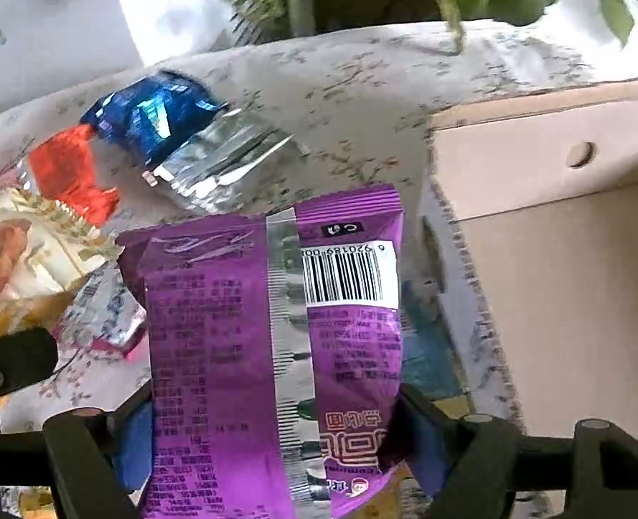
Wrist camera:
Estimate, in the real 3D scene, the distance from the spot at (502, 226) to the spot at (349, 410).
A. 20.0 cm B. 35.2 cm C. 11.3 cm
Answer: A.
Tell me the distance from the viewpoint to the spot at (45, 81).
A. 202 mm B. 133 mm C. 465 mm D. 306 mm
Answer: C.
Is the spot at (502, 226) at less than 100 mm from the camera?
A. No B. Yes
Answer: A.
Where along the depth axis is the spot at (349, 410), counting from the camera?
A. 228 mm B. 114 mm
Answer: B.
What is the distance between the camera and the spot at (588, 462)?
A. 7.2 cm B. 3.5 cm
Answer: A.
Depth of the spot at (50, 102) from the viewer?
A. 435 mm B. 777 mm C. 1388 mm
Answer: A.
